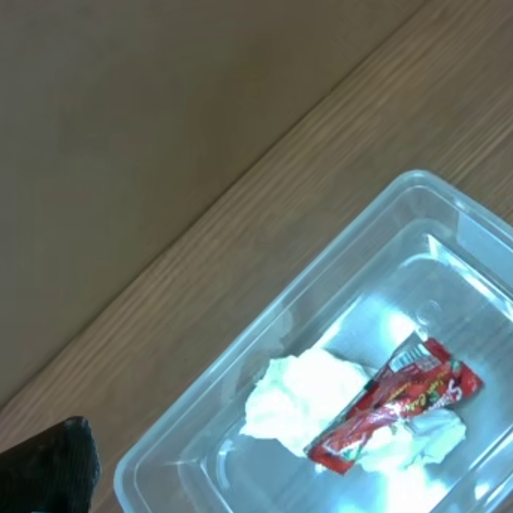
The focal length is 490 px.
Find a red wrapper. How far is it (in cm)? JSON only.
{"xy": [425, 380], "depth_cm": 36.2}
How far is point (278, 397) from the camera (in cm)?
39.2
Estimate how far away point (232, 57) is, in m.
0.40
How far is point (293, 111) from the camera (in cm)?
49.5
